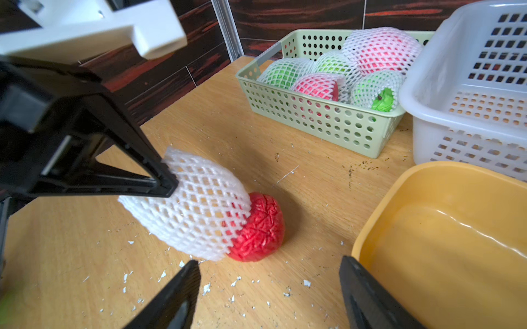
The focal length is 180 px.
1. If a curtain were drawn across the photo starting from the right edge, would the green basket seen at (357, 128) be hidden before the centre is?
yes
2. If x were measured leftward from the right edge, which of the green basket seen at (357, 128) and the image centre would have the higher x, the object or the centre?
the centre
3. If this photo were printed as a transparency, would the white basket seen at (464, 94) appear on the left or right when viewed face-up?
right
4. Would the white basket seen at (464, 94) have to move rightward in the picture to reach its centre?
no
